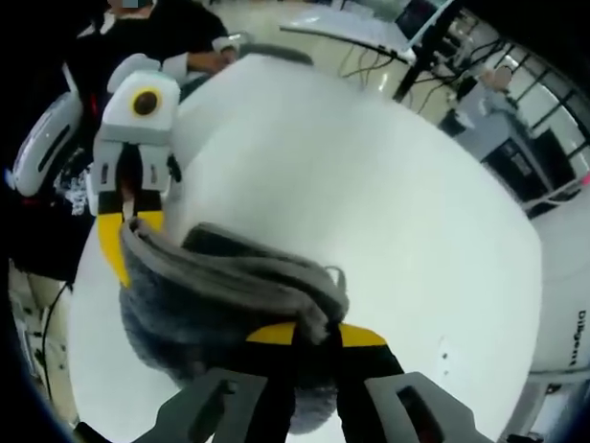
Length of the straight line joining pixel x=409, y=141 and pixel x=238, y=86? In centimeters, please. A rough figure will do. Best guess: 36 cm.
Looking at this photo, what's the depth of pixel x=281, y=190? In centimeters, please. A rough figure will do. Pixel x=281, y=190 sits about 26 cm away.
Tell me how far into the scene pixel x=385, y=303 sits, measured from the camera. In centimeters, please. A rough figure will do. It's 23 cm away.
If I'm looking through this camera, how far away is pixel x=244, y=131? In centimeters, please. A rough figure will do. Looks like 29 cm.
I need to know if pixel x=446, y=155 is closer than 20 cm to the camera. no
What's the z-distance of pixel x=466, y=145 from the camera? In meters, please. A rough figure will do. I'd estimate 1.49 m.
